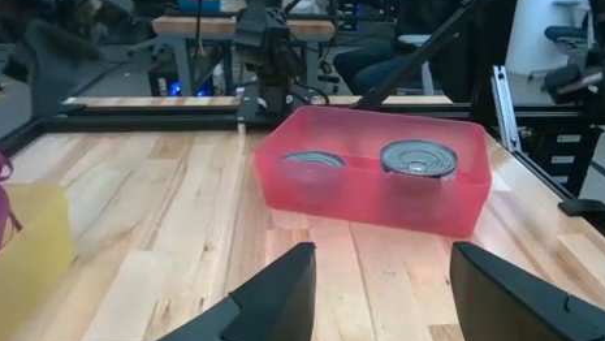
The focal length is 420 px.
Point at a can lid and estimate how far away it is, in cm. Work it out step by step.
Location: (422, 158)
Edges: (381, 152), (457, 162)
Span in pixels = sqrt((457 - 381)^2 + (162 - 152)^2) = 77 px
Physical span ≈ 8.3 cm
Distance from the camera = focal length * physical span / span in pixels = 420 * 8.3 / 77 = 45.3 cm
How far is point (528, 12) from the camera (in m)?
3.561
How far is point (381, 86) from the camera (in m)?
0.699
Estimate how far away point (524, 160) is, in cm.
62.9
